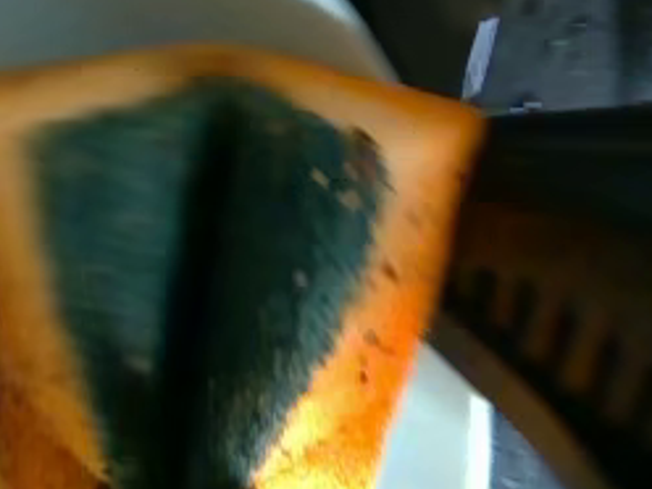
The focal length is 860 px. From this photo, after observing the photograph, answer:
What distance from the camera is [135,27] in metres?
0.09

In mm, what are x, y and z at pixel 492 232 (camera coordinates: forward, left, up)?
(94, -17, 1)

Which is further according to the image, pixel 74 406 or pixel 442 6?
pixel 442 6

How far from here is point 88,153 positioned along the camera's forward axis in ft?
0.25

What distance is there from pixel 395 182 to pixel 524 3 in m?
0.06

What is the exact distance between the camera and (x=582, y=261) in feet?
0.30

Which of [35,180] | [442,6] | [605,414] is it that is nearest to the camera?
[35,180]

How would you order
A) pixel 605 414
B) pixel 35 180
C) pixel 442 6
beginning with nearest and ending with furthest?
1. pixel 35 180
2. pixel 605 414
3. pixel 442 6

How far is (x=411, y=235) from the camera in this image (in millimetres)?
95

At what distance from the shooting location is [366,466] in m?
0.10

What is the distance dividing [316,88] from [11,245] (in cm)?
3.4

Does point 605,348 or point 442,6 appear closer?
point 605,348

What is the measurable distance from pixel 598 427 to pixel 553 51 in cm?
6.6

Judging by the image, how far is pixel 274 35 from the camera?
0.10 m

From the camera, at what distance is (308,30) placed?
0.329 ft

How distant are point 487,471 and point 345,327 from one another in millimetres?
74

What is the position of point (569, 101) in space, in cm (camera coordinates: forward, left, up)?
(14.6, -3.8, 2.3)

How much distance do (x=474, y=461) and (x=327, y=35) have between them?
0.08m

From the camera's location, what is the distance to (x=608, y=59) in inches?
5.86

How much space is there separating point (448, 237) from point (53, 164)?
4.4 centimetres

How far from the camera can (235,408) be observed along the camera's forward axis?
0.09 m

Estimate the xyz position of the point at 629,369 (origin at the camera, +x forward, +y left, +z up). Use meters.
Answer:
(0.093, -0.030, -0.012)
